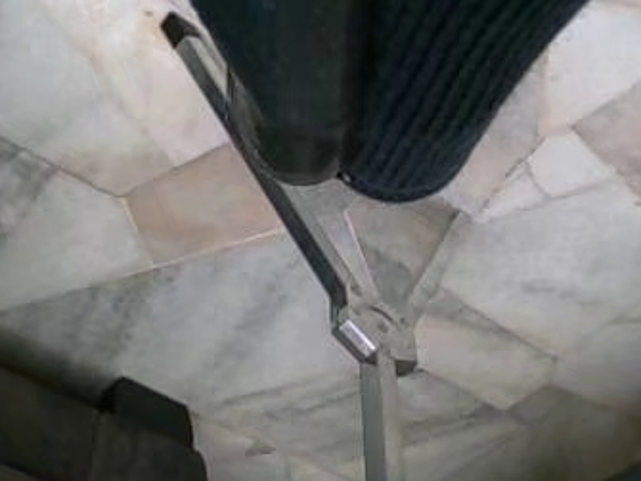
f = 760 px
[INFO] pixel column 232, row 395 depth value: 1.119 metres
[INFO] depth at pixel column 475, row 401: 1.175 metres
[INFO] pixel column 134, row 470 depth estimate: 0.956 metres
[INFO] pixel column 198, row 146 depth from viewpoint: 0.845 metres
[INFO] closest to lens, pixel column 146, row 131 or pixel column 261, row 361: pixel column 146, row 131
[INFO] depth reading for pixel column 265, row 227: 0.923 metres
